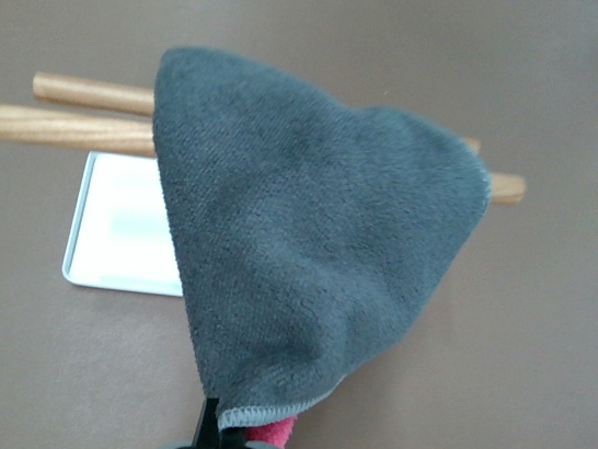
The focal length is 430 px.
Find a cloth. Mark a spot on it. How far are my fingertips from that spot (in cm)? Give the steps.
Where the fingertips would meet: pixel (224, 423), depth ~ 16.4 cm
Cloth: pixel (321, 215), depth ~ 15.5 cm
Forward = object depth - fingertip depth = 15.5 - 16.4 = -0.9 cm
Right of the fingertips ~ 3.6 cm
Down from the fingertips ~ -8.0 cm
Total distance = sqrt(forward**2 + right**2 + down**2) = sqrt((-0.9)**2 + 3.6**2 + (-8.0)**2) = 8.8 cm
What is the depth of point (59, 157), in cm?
31.1
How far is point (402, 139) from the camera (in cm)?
16.3
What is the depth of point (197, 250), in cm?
14.8
